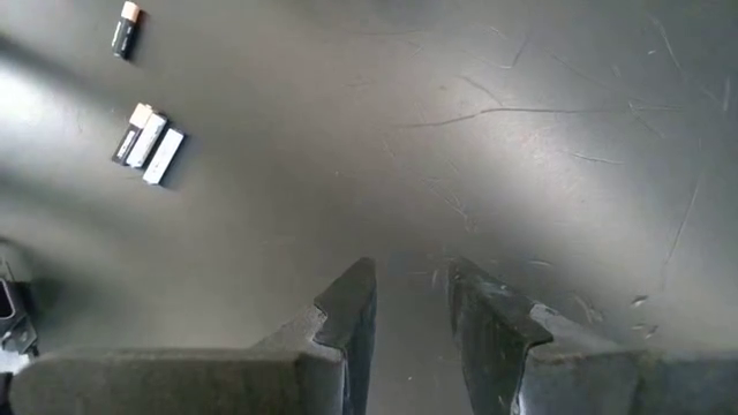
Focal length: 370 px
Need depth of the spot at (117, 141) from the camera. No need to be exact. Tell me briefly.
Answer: 293 mm, roughly.
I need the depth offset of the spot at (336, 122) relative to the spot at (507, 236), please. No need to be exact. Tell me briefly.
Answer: Around 40 mm, I think.
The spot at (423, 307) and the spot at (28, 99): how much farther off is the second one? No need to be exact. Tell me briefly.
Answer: 138 mm behind.
